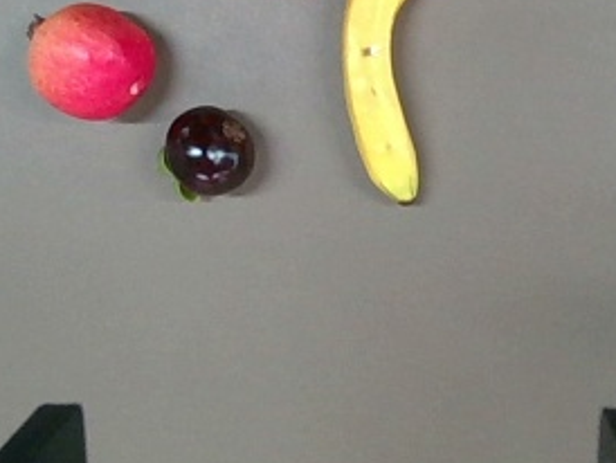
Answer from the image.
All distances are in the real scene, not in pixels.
The distance of the point at [378, 57] from the point at [185, 396] is about 0.283m.
From the lens, the point at [185, 396] is about 0.658m away.
The picture puts the point at [414, 232] at a depth of 0.616m.
